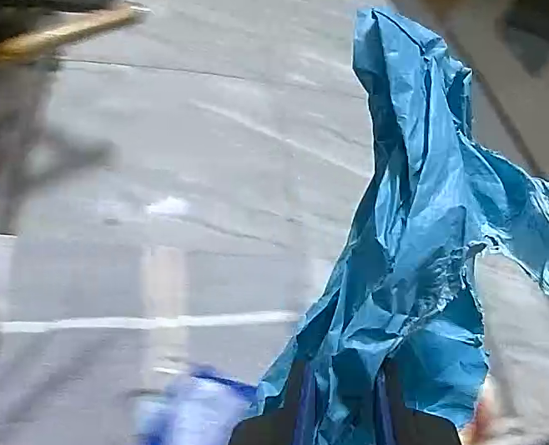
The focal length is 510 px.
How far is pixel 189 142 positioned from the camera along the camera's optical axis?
0.80 m

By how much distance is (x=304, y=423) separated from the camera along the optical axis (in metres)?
0.09

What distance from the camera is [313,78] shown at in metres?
1.02

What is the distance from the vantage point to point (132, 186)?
2.334 ft

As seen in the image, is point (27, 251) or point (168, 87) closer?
point (27, 251)

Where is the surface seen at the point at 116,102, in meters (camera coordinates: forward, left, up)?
(0.815, 0.267, 0.200)

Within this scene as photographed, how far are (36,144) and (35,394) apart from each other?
20.80 inches

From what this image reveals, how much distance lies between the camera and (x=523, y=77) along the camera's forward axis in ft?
2.88

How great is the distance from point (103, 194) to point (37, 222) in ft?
0.34

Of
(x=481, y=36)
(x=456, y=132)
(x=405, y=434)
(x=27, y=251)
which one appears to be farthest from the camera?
(x=481, y=36)

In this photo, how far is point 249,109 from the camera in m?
0.90

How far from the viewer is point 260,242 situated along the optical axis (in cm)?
71.2

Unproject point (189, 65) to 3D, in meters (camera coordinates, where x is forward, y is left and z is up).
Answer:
(0.936, 0.165, 0.298)

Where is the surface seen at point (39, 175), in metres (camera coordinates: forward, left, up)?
(0.679, 0.338, 0.070)

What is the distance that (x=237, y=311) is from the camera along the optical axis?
1.192ft

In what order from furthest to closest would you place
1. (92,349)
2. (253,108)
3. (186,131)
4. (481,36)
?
(481,36) > (253,108) > (186,131) > (92,349)

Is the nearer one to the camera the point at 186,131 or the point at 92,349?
the point at 92,349

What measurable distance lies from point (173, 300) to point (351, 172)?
0.56 metres

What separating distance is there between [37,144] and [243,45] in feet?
1.63

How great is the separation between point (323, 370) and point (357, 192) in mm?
729

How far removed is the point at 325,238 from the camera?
29.40 inches

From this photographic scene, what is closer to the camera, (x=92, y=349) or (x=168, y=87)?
(x=92, y=349)
